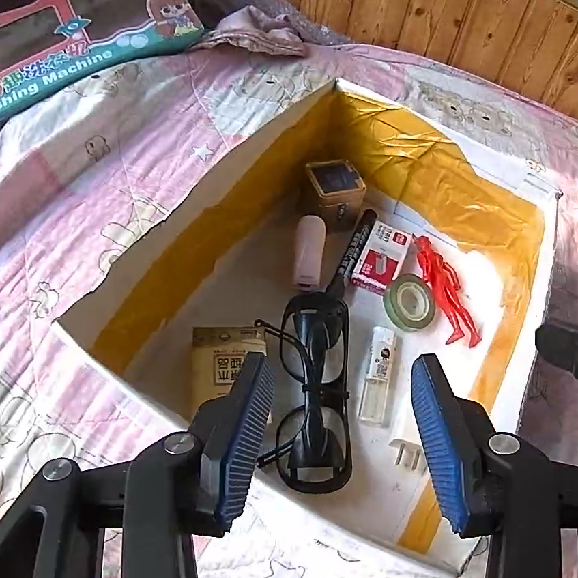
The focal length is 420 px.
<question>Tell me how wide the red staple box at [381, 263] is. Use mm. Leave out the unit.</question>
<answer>37</answer>
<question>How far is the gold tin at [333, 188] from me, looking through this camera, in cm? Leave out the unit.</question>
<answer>36.8</answer>
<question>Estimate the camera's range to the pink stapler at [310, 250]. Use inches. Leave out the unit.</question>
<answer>13.6</answer>
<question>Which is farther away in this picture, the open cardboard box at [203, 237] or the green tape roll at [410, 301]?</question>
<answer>green tape roll</answer>
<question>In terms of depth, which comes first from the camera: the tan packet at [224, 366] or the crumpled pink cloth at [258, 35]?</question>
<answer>tan packet</answer>
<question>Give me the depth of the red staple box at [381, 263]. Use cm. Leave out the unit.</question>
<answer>37.0</answer>
